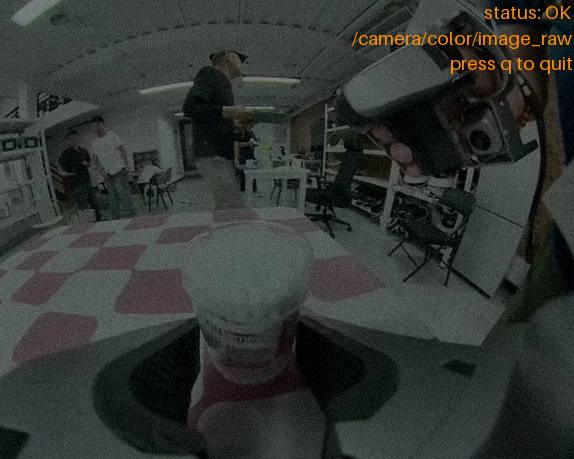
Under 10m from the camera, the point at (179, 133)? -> yes
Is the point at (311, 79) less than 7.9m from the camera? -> yes
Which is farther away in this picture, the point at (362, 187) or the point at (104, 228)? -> the point at (362, 187)
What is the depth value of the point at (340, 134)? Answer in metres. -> 3.57m
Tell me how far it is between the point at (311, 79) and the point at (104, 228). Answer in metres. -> 5.35m
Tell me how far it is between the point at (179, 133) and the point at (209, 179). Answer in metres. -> 5.38m
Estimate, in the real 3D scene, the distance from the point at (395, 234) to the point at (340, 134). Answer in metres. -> 2.40m
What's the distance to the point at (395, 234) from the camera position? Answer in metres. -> 2.32m
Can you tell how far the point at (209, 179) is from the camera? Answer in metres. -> 1.07m
